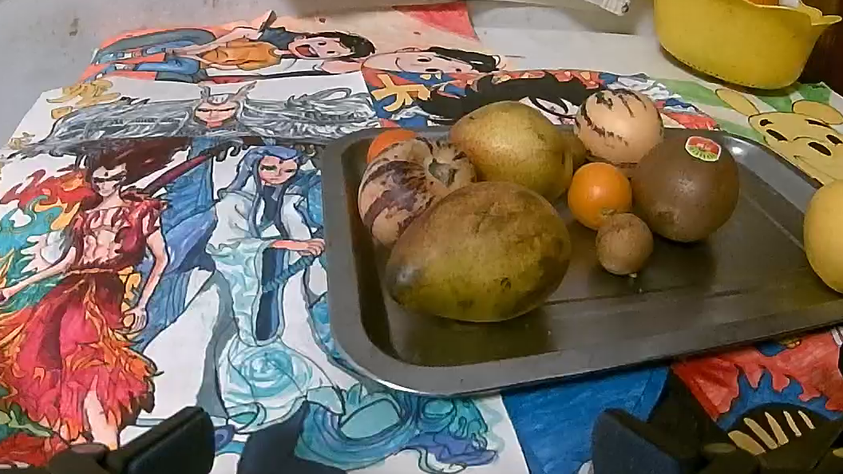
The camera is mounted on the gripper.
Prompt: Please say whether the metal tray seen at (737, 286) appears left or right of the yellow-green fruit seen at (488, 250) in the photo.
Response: Right

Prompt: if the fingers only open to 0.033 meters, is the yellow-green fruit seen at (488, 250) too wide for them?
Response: Yes

